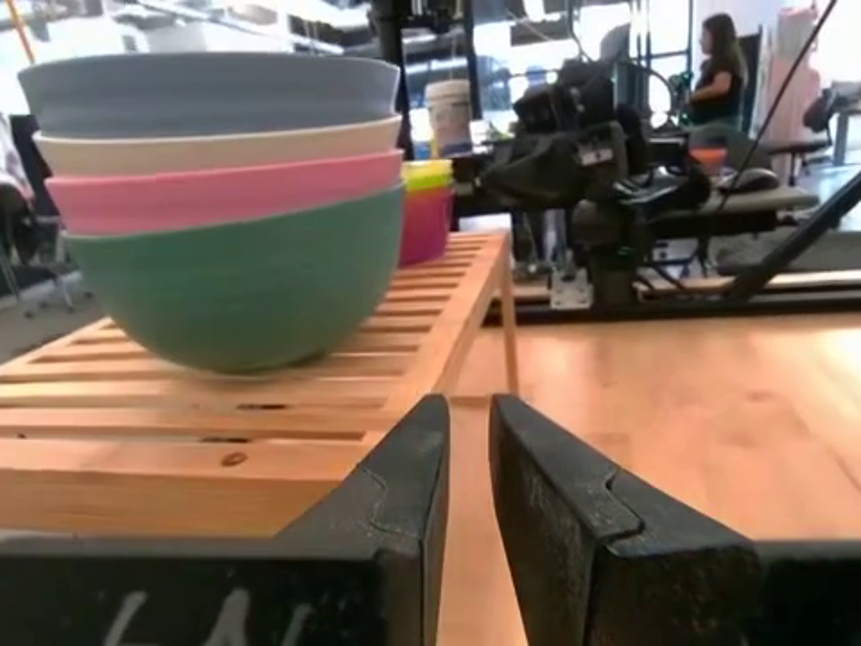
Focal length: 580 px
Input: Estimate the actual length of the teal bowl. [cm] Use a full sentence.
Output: The estimate for the length of the teal bowl is 11.5 centimetres.
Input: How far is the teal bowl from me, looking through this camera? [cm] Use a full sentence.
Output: The teal bowl sits 20.4 centimetres from the camera.
